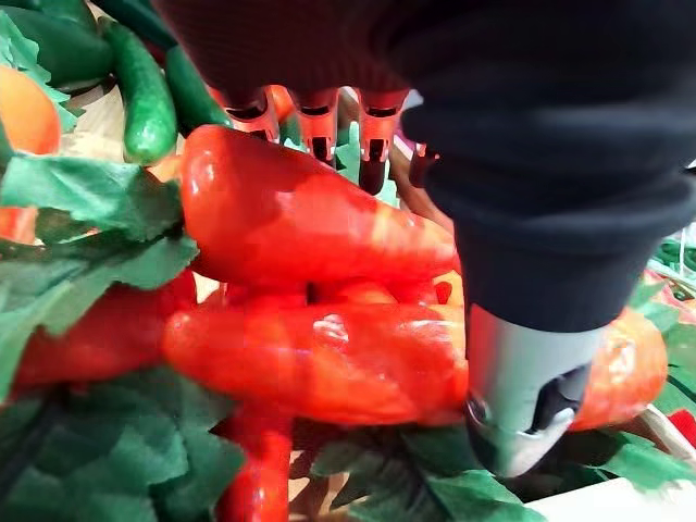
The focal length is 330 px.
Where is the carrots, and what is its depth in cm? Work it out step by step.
Location: (315, 216)
Opposite edges: (295, 284), (332, 171)
Apparent span = √((332 - 295)² + (284 - 171)²) = 119 px
Physical span ≈ 3.7 cm
Depth = focal length · physical span / apparent span = 330 · 3.7 / 119 = 10.3 cm
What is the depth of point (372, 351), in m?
0.094
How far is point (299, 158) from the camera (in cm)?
9.9
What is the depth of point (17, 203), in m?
0.080
